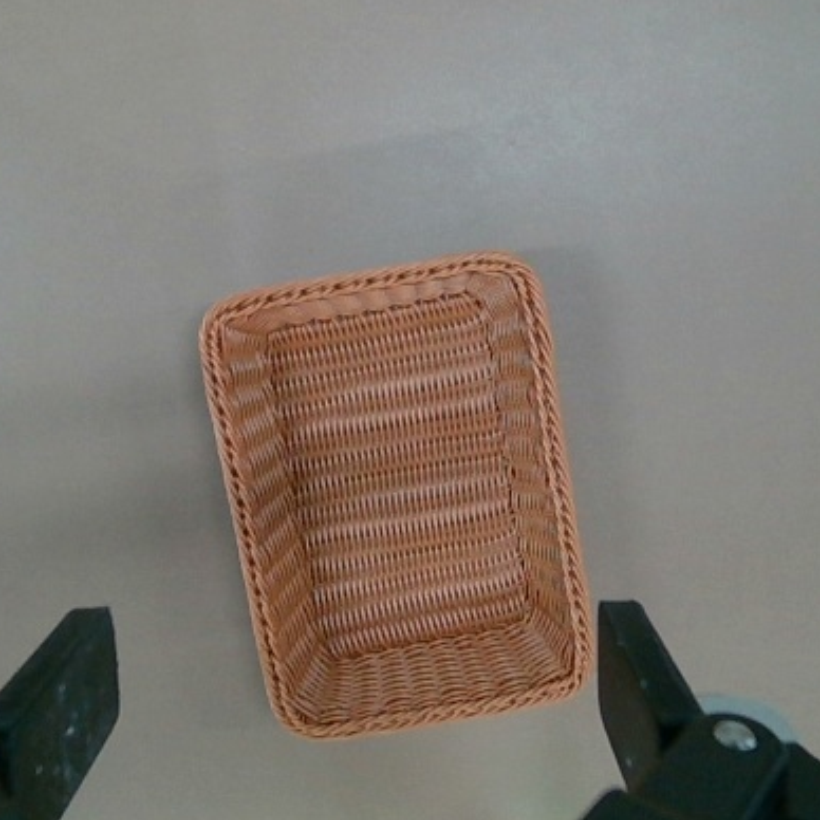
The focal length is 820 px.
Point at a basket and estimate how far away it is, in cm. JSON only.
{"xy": [381, 400], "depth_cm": 63.8}
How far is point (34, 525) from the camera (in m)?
0.65
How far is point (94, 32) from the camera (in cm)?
61.7
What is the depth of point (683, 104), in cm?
61.9
